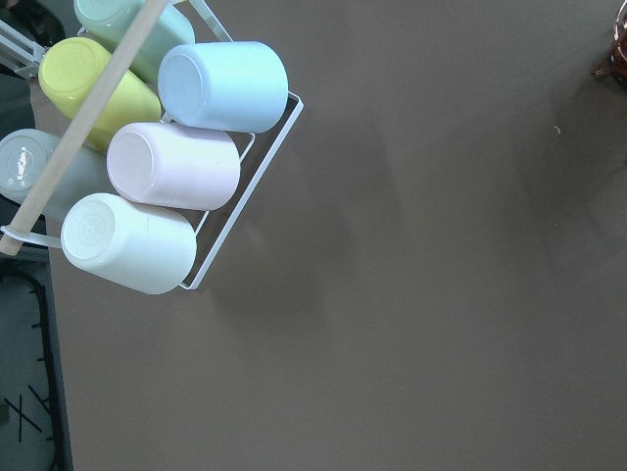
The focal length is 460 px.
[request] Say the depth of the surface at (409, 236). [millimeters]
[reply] 442 mm
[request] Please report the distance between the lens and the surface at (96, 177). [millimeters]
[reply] 401 mm
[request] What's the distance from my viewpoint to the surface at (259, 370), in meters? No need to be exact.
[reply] 0.46 m
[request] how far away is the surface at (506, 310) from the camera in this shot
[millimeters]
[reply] 414 mm
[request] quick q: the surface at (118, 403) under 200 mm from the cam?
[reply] nope
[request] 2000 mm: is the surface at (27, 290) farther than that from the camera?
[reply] nope
